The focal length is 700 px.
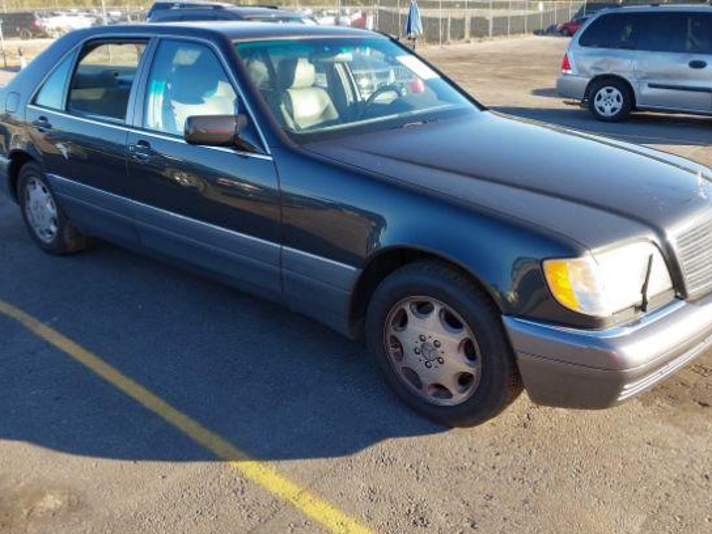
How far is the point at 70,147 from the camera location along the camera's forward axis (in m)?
4.65

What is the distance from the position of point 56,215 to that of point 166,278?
99 cm

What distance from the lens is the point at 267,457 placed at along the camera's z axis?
2.98 m

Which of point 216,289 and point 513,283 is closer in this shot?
point 513,283

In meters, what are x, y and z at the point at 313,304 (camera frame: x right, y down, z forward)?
(-0.21, 0.18, 3.46)

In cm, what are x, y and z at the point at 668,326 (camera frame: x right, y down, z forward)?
(120, 23, 266)

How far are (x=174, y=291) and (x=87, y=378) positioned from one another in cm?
114

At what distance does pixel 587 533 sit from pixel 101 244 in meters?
4.27

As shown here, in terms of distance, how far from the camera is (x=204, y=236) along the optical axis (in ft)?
12.6

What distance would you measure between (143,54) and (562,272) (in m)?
2.87

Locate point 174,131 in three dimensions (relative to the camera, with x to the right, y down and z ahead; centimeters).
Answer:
(-100, -75, 389)

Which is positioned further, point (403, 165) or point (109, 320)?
point (109, 320)

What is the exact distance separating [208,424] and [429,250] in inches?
50.9

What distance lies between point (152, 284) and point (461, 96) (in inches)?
94.6

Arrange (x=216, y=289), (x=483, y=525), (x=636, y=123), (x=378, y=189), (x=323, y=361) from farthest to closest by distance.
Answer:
1. (x=636, y=123)
2. (x=216, y=289)
3. (x=323, y=361)
4. (x=378, y=189)
5. (x=483, y=525)

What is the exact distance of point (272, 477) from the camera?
286 cm

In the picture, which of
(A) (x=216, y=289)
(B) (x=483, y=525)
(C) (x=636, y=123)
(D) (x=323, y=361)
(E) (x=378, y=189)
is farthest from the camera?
(C) (x=636, y=123)

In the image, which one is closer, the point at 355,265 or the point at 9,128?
the point at 355,265

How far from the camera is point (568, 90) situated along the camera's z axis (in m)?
11.5

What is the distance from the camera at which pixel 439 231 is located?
281 centimetres

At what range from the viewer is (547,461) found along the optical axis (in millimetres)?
2915

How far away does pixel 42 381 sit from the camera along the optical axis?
3600 millimetres

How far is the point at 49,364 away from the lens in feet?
12.3
